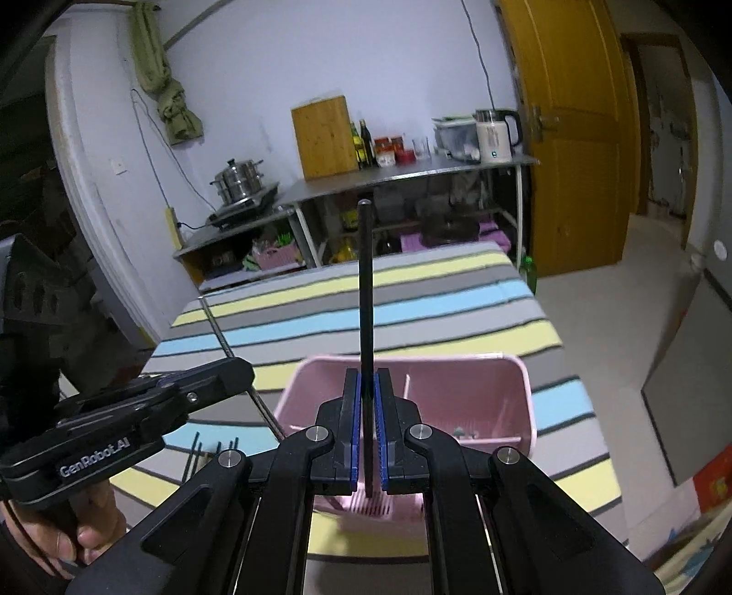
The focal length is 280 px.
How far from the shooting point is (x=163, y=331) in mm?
1220

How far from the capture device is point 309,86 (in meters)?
1.18

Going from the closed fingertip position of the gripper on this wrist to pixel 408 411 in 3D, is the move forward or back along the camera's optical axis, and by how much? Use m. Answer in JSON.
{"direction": "back", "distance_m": 0.037}

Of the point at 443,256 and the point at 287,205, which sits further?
the point at 287,205

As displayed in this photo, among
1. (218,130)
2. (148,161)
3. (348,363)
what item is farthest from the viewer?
(218,130)

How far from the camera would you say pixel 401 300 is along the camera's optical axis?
45.6 centimetres

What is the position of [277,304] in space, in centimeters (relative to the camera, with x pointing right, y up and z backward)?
(-16.9, 0.6, -53.8)

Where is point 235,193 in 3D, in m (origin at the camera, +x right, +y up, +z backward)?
(-0.656, 0.578, -1.250)

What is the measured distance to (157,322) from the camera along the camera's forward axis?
3.885 feet

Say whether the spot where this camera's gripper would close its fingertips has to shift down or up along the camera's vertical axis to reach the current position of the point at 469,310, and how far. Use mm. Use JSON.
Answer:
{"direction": "up", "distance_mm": 32}

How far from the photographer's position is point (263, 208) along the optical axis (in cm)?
125.6

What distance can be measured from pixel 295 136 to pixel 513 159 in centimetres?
114.4

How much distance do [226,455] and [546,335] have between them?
375mm

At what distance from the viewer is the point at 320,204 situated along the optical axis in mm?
1429

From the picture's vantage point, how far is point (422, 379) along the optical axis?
18.0 cm

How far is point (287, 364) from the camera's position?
39.8 cm

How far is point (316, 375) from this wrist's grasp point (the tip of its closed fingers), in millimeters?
77

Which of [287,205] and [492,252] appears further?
[287,205]

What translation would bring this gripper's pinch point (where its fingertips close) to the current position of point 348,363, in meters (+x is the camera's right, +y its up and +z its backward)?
(-0.011, -0.002, -0.061)

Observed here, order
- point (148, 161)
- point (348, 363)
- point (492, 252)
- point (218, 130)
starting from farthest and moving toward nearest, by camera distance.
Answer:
point (218, 130), point (148, 161), point (492, 252), point (348, 363)

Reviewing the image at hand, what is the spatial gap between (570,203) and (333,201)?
1.32 meters

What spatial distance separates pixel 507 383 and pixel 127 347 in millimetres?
2942

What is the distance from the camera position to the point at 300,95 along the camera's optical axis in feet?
3.98

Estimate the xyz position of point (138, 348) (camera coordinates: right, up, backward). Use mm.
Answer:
(-1906, -352, -1803)

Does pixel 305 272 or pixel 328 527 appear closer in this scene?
pixel 328 527

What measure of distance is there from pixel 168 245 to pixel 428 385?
1.56 m

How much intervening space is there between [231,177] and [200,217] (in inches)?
18.69
